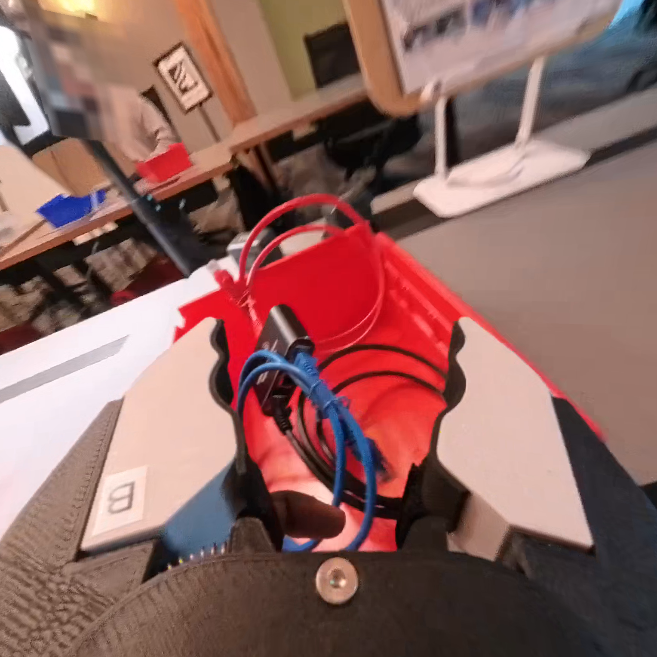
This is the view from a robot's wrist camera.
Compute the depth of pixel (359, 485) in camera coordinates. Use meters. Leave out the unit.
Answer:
0.212
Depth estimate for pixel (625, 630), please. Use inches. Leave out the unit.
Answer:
1.7
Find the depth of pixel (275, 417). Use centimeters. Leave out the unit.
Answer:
25.3
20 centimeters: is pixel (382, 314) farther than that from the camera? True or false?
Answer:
true
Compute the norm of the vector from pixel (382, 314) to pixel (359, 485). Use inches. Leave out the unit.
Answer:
8.5
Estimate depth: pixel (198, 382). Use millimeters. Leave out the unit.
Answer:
93
